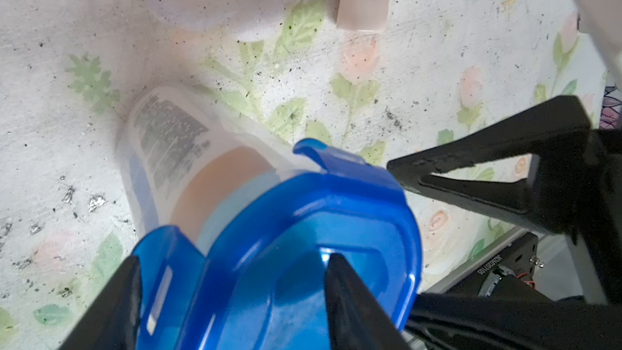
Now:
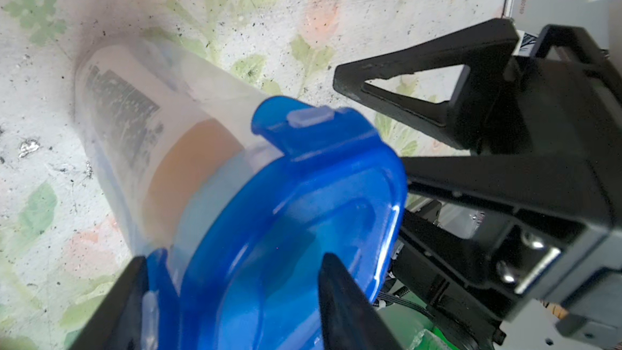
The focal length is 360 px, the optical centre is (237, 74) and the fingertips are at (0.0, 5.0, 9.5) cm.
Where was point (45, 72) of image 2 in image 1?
[105, 136]
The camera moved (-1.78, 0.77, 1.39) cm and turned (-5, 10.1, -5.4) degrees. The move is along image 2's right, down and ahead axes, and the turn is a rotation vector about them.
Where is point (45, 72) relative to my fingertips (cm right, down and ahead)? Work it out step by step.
Match in image 1: (105, 136)
Lens distortion: small
Corrected for the turn = (105, 136) rotated by (5, -10.1, 5.4) degrees = (25, 91)
Parallax in x = 25 - 45 = -20 px
Pixels from centre = 25 - 237 = -212 px
Depth = (focal length * move right - pixels from centre * move ahead) / parallax = (360 * (-1.78) - (-212) * 1.39) / (-20) = (-640.8 - (-294.68)) / (-20) = -346.12 / (-20) = 17.3 cm
Right of the camera = (x - centre x) * depth / focal length = (45 - 237) * 17.3 / 360 = -9.2 cm
Down from the camera = (y - centre y) * depth / focal length = (72 - 74) * 17.3 / 360 = -0.1 cm
From the fingertips = (right, down, depth) - fingertips = (-9.2, -0.1, 17.3) - (0.0, 5.0, 9.5) = (-9.2, -5.1, 7.8) cm
Is that point where the fingertips would close? no
